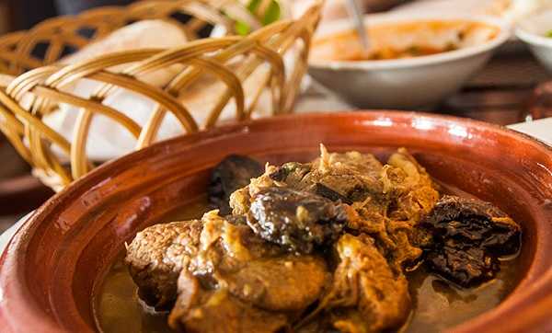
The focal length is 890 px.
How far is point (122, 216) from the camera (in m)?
0.538
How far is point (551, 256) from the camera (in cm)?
43.0
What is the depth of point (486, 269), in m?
0.466
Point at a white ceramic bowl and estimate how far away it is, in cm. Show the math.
Position in the image: (405, 71)
Opposite edges: (316, 80), (508, 38)
Apparent size = sqrt((508 - 316)^2 + (80 - 38)^2) = 197 px
Actual size ≈ 16.0 cm
Distance = focal length * actual size / apparent size = 890 * 16.0 / 197 = 72.3 cm
